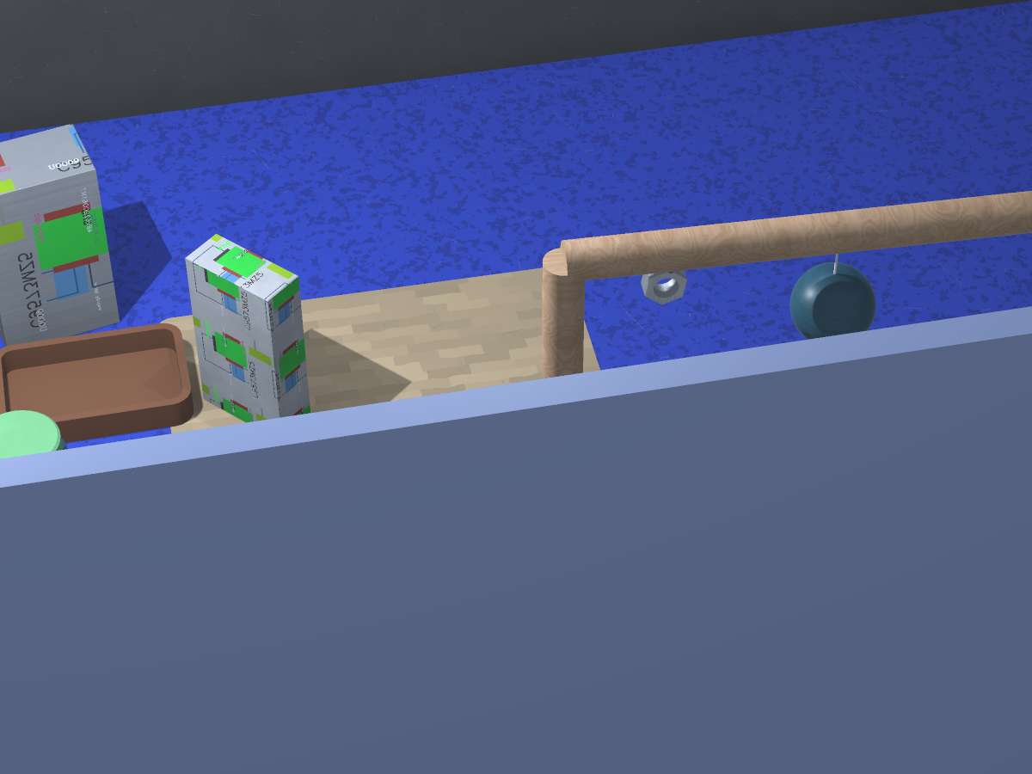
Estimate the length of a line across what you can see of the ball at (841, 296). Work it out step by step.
Real size ≈ 5.6 cm
Edges: (789, 305), (874, 292)
Apparent size = sqrt((874 - 789)^2 + (305 - 292)^2) = 86 px
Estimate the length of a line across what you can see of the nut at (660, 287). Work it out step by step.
Real size ≈ 2.7 cm
Edges: (643, 290), (684, 285)
Apparent size = sqrt((684 - 643)^2 + (290 - 285)^2) = 41 px
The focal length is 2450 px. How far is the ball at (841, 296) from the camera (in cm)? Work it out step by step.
Distance from the camera = focal length * real size / apparent size = 2450 * 5.6 / 86 = 159.5 cm
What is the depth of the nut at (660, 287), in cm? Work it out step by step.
Distance from the camera = focal length * real size / apparent size = 2450 * 2.7 / 41 = 161.3 cm
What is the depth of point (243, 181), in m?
2.27
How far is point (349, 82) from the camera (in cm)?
238.3
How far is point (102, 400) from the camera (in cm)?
205.6
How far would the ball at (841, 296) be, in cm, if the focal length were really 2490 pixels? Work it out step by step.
Distance from the camera = focal length * real size / apparent size = 2490 * 5.6 / 86 = 162.1 cm
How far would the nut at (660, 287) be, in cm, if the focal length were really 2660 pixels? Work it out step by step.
Distance from the camera = focal length * real size / apparent size = 2660 * 2.7 / 41 = 175.2 cm
